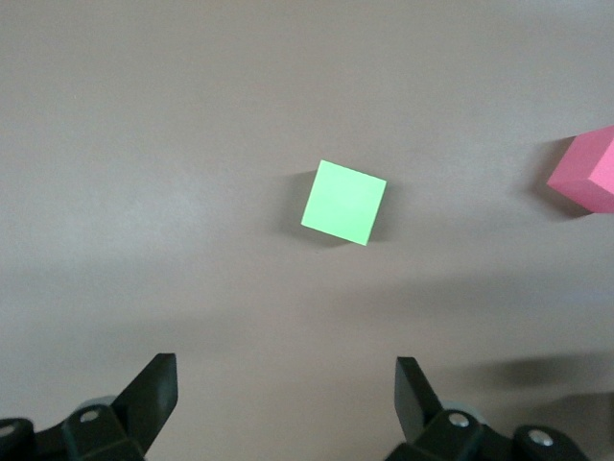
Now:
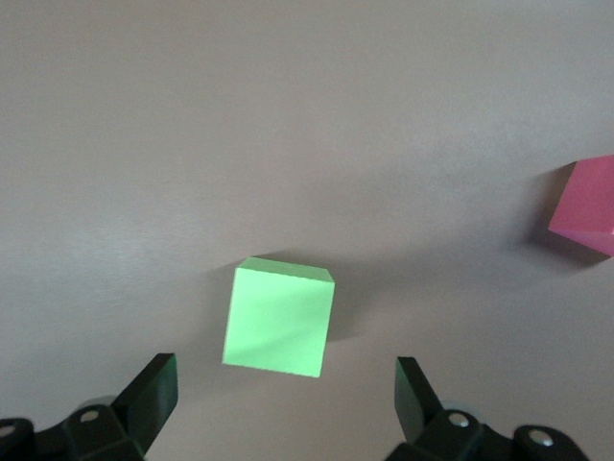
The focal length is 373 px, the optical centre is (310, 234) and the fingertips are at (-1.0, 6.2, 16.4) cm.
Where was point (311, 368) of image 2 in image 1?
[361, 237]
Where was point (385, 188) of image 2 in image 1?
[427, 134]
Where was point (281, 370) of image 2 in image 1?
[340, 236]
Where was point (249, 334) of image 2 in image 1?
[322, 207]
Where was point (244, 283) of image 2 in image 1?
[324, 171]
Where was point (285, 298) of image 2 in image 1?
[351, 186]
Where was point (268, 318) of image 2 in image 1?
[336, 197]
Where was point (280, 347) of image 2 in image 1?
[342, 218]
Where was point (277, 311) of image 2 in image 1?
[344, 193]
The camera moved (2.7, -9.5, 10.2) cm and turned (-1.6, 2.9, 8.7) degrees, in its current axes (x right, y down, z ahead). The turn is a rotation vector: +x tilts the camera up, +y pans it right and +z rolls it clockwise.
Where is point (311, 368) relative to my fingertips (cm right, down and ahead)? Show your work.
Match in image 1: (361, 237)
Lens distortion: small
Without the rotation = (361, 237) rotated by (1.6, -2.9, -8.7) degrees = (341, 220)
Disparity in y = 220 - 368 = -148 px
Pixels from centre = 220 - 234 = -14 px
Depth = (focal length * move down - pixels from centre * move ahead) / disparity = (373 * (-9.5) - (-14) * 10.2) / (-148) = (-3543.5 - (-142.8)) / (-148) = -3400.7 / (-148) = 23.0 cm
Right of the camera = (x - centre x) * depth / focal length = (311 - 310) * 23.0 / 373 = 0.1 cm
Down from the camera = (y - centre y) * depth / focal length = (368 - 234) * 23.0 / 373 = 8.3 cm
From the fingertips = (right, down, depth) - fingertips = (0.1, 8.3, 23.0) - (-1.0, 6.2, 16.4) = (1.1, 2.1, 6.6) cm
Between the fingers? no
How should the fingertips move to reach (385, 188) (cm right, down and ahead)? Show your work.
Match in image 1: (427, 134)
Lens distortion: small
Without the rotation = (427, 134) rotated by (1.6, -2.9, -8.7) degrees = (390, 109)
Disparity in y = 109 - 188 = -79 px
Pixels from centre = 109 - 234 = -125 px
Depth = (focal length * move down - pixels from centre * move ahead) / disparity = (373 * (-9.5) - (-125) * 10.2) / (-79) = (-3543.5 - (-1275)) / (-79) = -2268.5 / (-79) = 28.7 cm
Right of the camera = (x - centre x) * depth / focal length = (385 - 310) * 28.7 / 373 = 5.8 cm
Down from the camera = (y - centre y) * depth / focal length = (188 - 234) * 28.7 / 373 = -3.5 cm
From the fingertips = (right, down, depth) - fingertips = (5.8, -3.5, 28.7) - (-1.0, 6.2, 16.4) = (6.8, -9.7, 12.3) cm
Between the fingers? no
